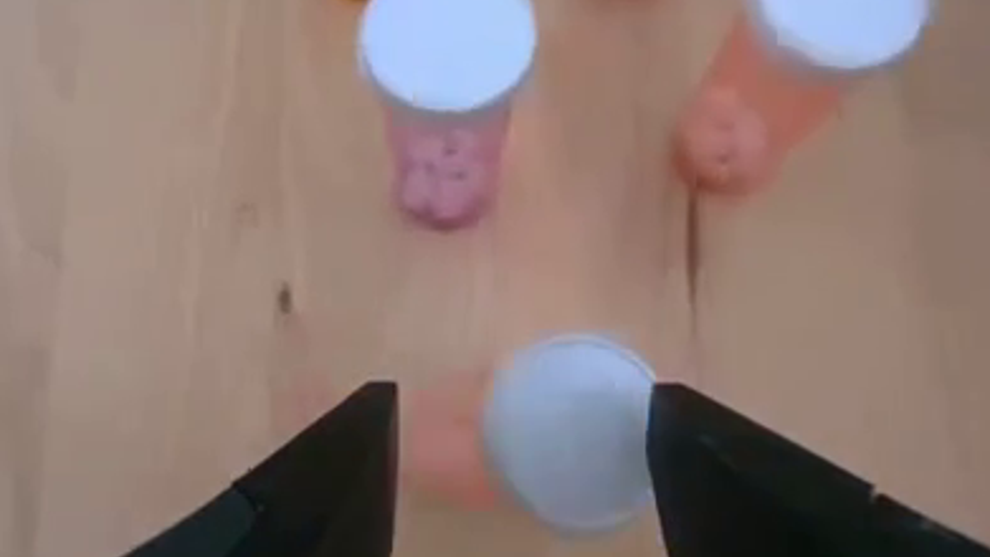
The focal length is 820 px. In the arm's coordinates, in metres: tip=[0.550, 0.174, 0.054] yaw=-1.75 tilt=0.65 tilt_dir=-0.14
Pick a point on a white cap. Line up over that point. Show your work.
White cap: at (568, 401)
Where the gripper would land: (528, 415)
Offset right in the picture ≈ 0.005 m
Offset up in the picture ≈ 0.002 m
Picture right, in the arm's axes = (cos(yaw), sin(yaw)) = (cos(-1.75), sin(-1.75)) = (-0.178, -0.984)
Picture up, in the arm's axes = (-sin(yaw), cos(yaw)) = (0.984, -0.178)
Move = offset right * picture right + offset up * picture up = 0.005 * (-0.178, -0.984) + 0.002 * (0.984, -0.178) = (0.001, -0.005) m
New position = tip + move = (0.550, 0.174) + (0.001, -0.005) = (0.551, 0.169) m
Length of the move = sqrt(0.001^2 + (-0.005)^2) = 0.005 m
Already lined up (within 0.02 m)? 0.005 < 0.02, so yes
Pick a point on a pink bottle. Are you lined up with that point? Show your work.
Pink bottle: at (449, 26)
Where the gripper would land: (528, 415)
Offset right in the picture ≈ -0.010 m
Offset up in the picture ≈ 0.056 m
Picture right, in the arm's axes = (cos(yaw), sin(yaw)) = (cos(-1.75), sin(-1.75)) = (-0.178, -0.984)
Picture up, in the arm's axes = (-sin(yaw), cos(yaw)) = (0.984, -0.178)
Move = offset right * picture right + offset up * picture up = -0.010 * (-0.178, -0.984) + 0.056 * (0.984, -0.178) = (0.057, 0.000) m
New position = tip + move = (0.550, 0.174) + (0.057, 0.000) = (0.607, 0.174) m
Length of the move = sqrt(0.057^2 + 0.000^2) = 0.057 m
Lined up (within 0.02 m)? 0.057 >= 0.02, so no
